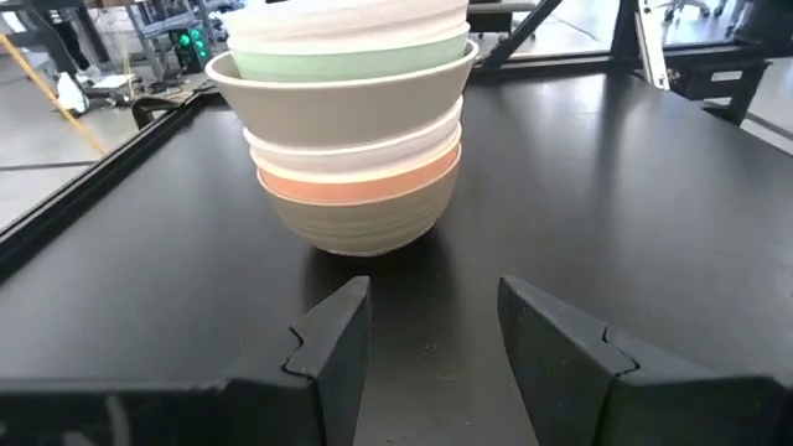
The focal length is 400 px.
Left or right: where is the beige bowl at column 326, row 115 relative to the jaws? left
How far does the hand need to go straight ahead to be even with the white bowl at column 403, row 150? 13.8 cm
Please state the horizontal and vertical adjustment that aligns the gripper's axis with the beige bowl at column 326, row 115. left by 4.9 cm; up by 3.9 cm
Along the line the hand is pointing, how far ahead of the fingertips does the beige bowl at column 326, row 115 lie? 12.0 cm
